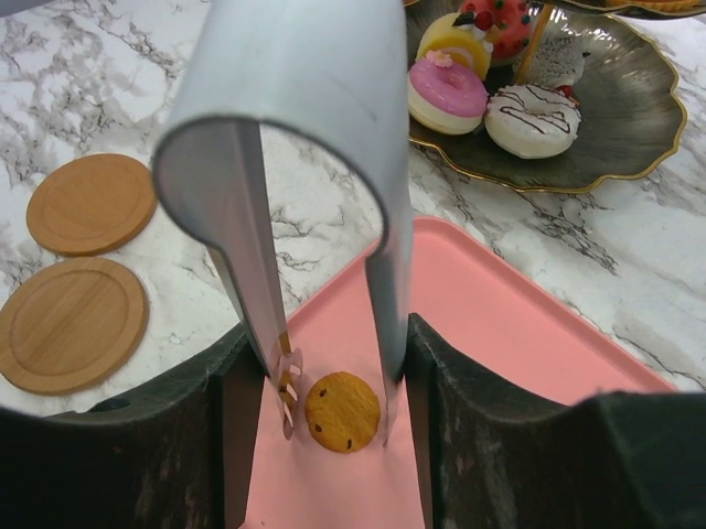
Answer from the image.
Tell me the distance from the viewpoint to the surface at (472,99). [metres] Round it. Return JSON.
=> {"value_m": 0.32}
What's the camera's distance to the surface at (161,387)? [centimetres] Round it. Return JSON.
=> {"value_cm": 9}
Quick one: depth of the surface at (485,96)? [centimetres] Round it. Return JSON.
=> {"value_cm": 33}
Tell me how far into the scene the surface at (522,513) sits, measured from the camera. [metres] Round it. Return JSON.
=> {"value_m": 0.05}
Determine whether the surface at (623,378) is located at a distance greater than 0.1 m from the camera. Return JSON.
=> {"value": true}
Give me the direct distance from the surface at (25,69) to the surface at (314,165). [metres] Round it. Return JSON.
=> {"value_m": 0.29}
